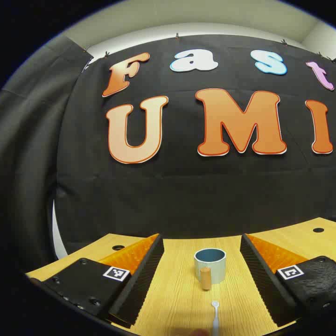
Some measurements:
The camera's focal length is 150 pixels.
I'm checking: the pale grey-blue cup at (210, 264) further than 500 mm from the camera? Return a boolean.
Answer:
False
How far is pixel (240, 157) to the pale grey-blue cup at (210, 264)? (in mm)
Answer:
409 mm.
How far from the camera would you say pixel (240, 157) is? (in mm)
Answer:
487 mm.
